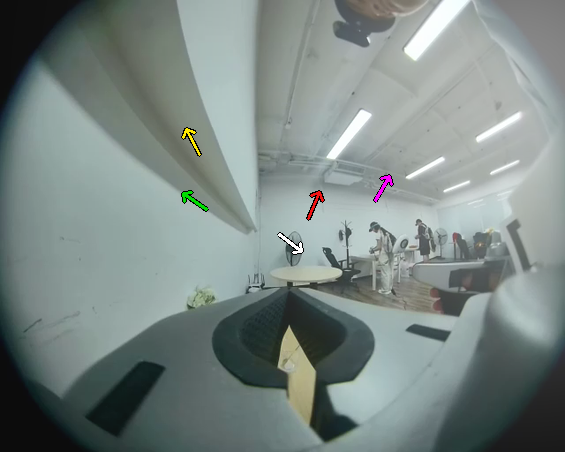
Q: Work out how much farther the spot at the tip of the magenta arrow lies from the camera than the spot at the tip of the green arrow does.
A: 323 cm.
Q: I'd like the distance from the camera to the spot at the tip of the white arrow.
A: 332 cm.
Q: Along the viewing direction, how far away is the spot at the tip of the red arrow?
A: 387 cm.
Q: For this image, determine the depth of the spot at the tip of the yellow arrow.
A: 31 cm.
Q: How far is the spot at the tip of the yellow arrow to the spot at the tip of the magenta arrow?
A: 535 cm.
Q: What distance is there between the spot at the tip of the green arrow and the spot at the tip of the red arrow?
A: 383 cm.
